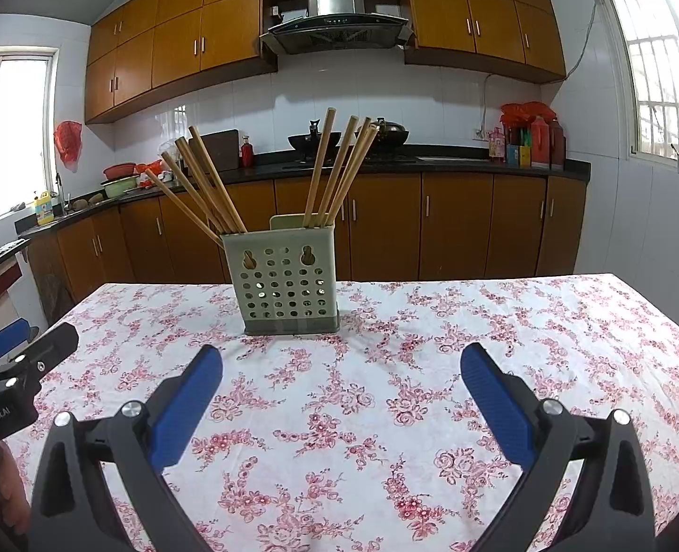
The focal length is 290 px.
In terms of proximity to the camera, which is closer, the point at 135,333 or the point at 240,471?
the point at 240,471

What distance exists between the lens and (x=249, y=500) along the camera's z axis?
0.166 meters

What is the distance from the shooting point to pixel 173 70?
1.293 metres

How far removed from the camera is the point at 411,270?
1589 mm

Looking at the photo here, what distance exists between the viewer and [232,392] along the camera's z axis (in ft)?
0.911

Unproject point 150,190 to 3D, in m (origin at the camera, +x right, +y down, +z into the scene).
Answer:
(-1.259, -0.560, 1.567)

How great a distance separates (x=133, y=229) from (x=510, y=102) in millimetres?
2821

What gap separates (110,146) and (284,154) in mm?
1706

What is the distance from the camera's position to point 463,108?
65.56 inches

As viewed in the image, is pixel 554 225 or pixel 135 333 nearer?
pixel 135 333

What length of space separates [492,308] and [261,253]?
342 mm

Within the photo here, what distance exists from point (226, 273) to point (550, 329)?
1.641 metres

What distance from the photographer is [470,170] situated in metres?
1.337

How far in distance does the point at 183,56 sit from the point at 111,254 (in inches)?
53.64

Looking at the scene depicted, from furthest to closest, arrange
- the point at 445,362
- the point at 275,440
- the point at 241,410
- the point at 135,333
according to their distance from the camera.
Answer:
1. the point at 135,333
2. the point at 445,362
3. the point at 241,410
4. the point at 275,440

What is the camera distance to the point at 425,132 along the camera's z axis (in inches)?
69.48

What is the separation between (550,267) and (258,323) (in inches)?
74.04

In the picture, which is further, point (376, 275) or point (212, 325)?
point (376, 275)

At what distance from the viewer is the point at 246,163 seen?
183.5 cm

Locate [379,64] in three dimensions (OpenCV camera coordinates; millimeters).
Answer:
(271, -1439, 1582)

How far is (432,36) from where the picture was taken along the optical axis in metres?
1.184

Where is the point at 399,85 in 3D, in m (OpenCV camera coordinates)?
(0.410, -1.296, 1.637)

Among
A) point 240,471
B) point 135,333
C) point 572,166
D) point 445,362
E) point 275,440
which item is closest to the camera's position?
point 240,471
